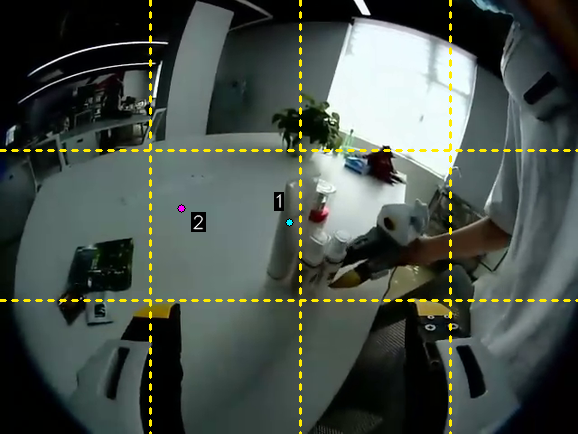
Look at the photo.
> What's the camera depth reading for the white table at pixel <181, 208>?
40.4 cm.
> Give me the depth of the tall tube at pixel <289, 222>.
21.8 cm.
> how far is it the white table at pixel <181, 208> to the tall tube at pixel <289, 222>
32.5 cm.
